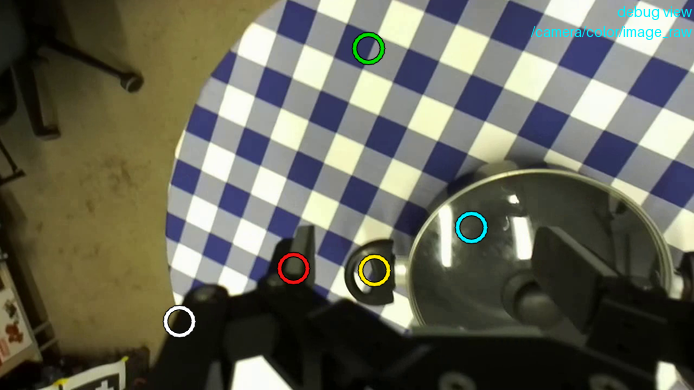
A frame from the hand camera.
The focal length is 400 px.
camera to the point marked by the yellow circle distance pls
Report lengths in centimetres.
About 45.2 cm.

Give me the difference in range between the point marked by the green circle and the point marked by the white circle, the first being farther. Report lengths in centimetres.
About 38.8 cm.

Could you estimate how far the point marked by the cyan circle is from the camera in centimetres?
About 43.5 cm.

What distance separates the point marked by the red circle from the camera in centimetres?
About 12.4 cm.

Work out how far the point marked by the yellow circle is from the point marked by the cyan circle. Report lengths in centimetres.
About 11.8 cm.

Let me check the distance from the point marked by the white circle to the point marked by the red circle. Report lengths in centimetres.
About 3.7 cm.

